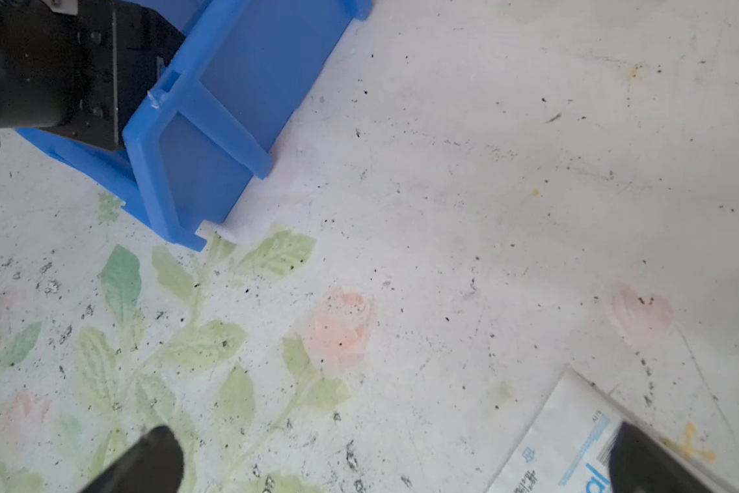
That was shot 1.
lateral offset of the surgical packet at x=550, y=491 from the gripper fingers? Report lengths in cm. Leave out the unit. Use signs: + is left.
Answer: -8.4
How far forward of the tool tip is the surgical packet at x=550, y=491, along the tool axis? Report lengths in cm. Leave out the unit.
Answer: 7.6
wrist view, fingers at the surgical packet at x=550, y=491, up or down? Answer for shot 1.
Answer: down
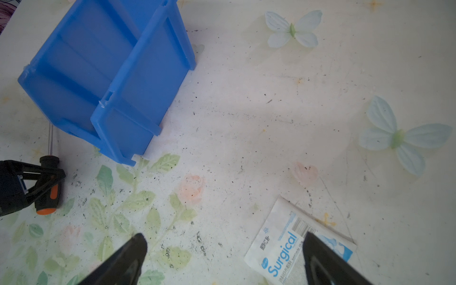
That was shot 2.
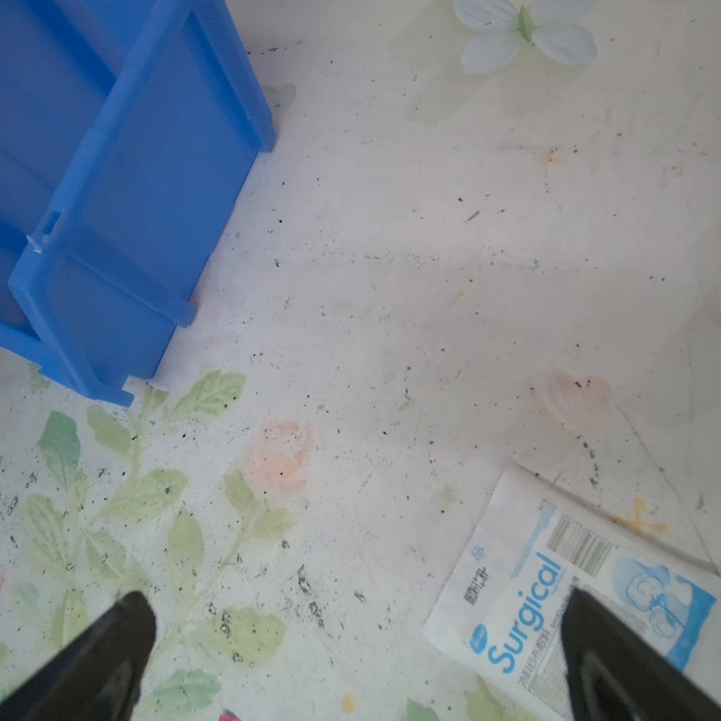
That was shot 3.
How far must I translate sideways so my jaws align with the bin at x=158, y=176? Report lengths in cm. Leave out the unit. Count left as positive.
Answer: +10.8
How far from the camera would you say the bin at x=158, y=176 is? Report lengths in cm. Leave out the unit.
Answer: 23.4
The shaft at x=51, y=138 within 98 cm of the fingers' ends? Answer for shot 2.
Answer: yes
